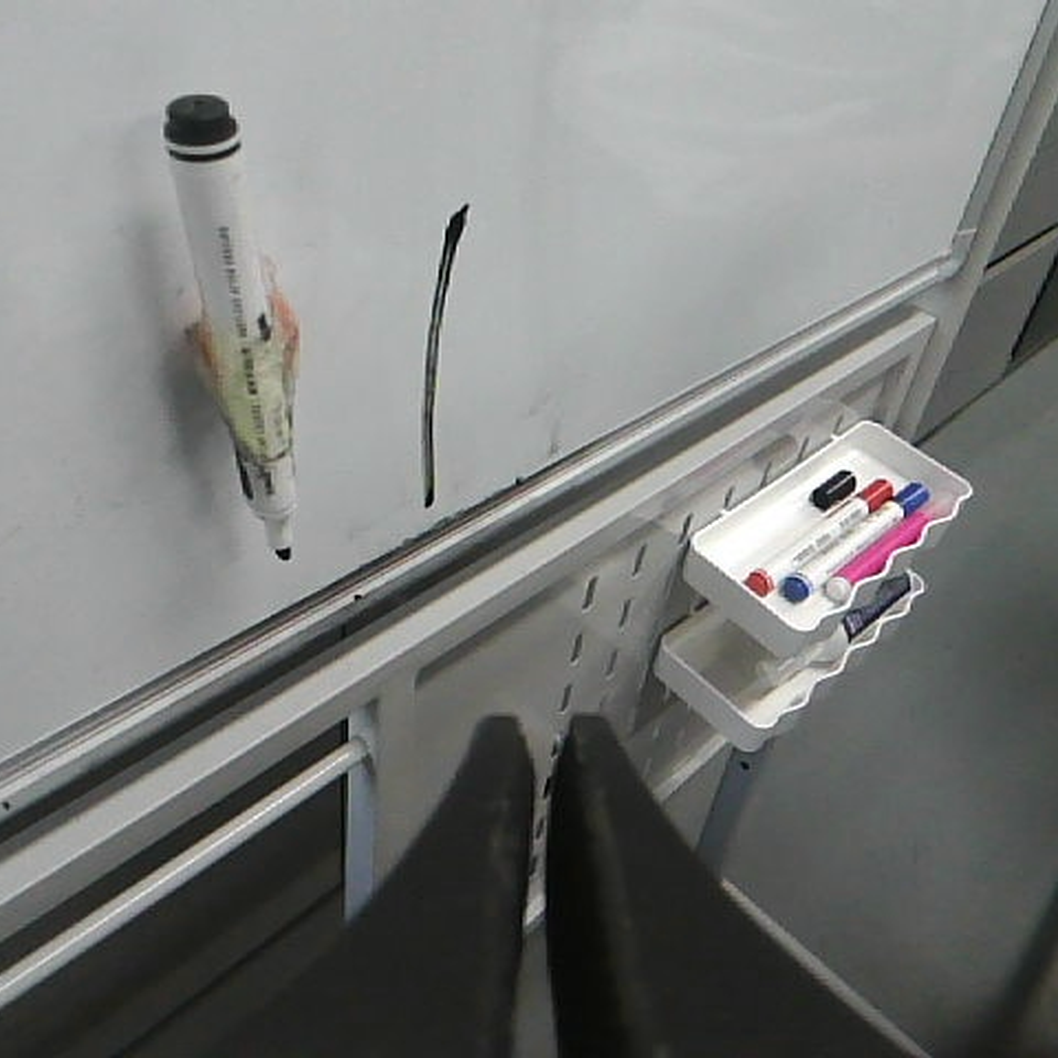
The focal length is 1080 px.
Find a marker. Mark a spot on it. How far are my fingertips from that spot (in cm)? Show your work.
Where the fingertips would meet: pixel (544, 794), depth ≈ 11.6 cm
Marker: pixel (250, 369), depth ≈ 26.3 cm
Forward = object depth − fingertip depth = 26.3 − 11.6 = 14.7 cm
Right of the fingertips ≈ -7.1 cm
Down from the fingertips ≈ -6.1 cm
Straight-line distance = √(forward² + right² + down²) = √(14.7² + (-7.1)² + (-6.1)²) = 17.4 cm
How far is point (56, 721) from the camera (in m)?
0.311
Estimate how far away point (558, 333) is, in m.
0.393
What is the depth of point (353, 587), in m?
0.382
